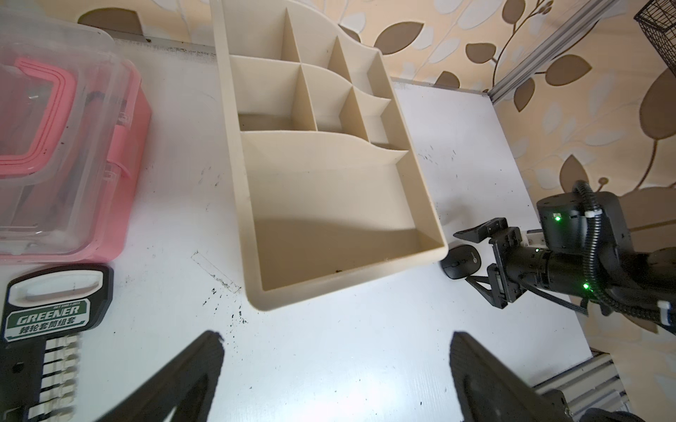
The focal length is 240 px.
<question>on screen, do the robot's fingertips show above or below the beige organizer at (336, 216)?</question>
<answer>below</answer>
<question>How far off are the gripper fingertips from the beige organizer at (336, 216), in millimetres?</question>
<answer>107 mm</answer>
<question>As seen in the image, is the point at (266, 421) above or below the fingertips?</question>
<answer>below</answer>
